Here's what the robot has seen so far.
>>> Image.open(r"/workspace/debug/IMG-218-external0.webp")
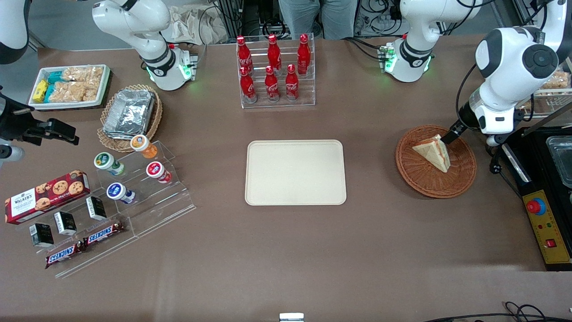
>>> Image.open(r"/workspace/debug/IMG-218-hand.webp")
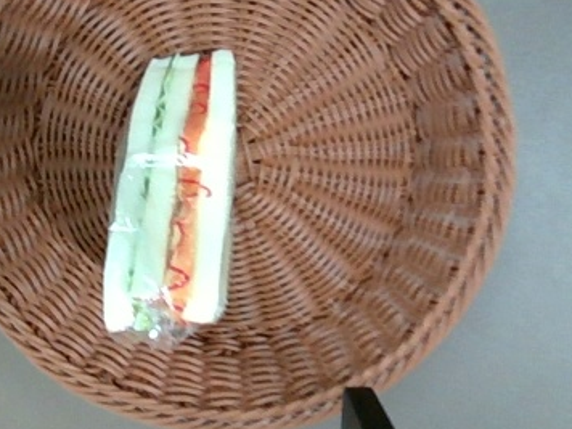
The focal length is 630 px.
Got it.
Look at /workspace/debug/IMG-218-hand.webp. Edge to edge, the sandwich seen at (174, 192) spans 2.1 inches.
